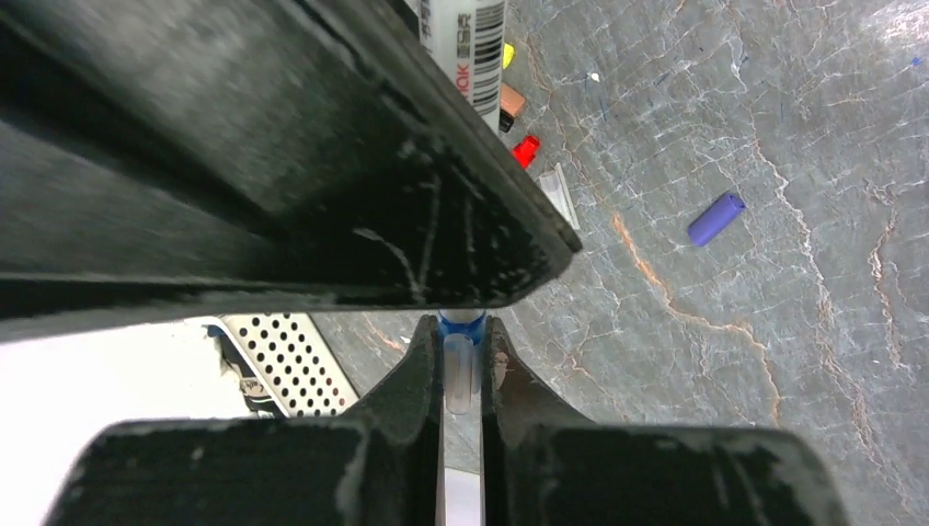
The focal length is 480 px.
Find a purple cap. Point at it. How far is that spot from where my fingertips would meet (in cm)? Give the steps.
Where the fingertips would meet: at (465, 324), depth ≈ 14.9 cm
Purple cap: at (714, 219), depth ≈ 25.0 cm
Ahead = object depth - fingertip depth = 25.0 - 14.9 = 10.1 cm
Right of the fingertips ≈ 13.1 cm
Down from the fingertips ≈ -4.2 cm
Total distance = sqrt(ahead^2 + right^2 + down^2) = sqrt(10.1^2 + 13.1^2 + (-4.2)^2) = 17.1 cm
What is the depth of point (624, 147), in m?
0.26
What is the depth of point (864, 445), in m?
0.29
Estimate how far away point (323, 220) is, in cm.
5.4
